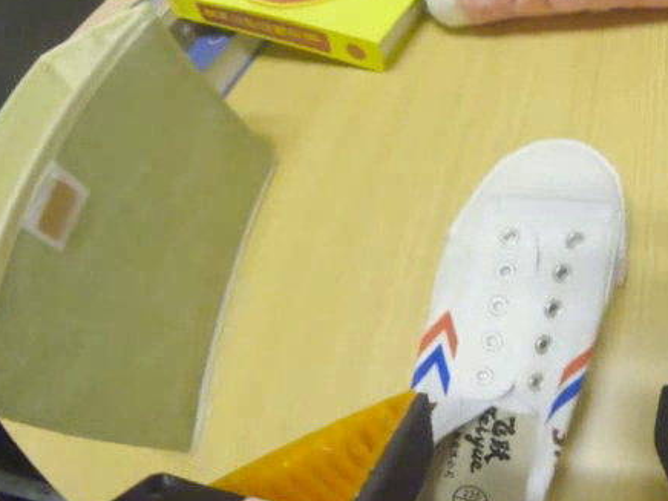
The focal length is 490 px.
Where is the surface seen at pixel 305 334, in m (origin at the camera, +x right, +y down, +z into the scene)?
(-0.019, 0.056, 0.289)

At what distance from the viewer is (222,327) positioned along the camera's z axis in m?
0.329

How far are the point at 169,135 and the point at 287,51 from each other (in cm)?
21.8

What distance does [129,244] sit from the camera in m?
0.285

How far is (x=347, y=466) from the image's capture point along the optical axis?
0.114m

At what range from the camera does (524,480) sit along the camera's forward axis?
0.160m

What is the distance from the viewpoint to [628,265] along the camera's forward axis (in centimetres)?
20.9

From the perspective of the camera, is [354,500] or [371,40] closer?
[354,500]

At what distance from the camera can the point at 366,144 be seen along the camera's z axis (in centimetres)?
33.9

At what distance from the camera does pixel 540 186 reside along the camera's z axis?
0.702 feet

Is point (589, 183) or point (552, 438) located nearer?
point (552, 438)

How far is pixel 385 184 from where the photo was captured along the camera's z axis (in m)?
0.313

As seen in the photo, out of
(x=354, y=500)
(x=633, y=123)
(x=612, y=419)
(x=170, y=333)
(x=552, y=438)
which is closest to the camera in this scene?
(x=354, y=500)

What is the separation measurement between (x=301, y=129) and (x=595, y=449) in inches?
12.69

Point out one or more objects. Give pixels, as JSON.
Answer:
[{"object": "closed olive storage box", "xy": [88, 247]}]

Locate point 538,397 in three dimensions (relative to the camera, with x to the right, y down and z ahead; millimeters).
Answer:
(73, 67, 170)

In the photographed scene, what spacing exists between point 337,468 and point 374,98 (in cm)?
31.5

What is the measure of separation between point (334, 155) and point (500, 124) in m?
0.120
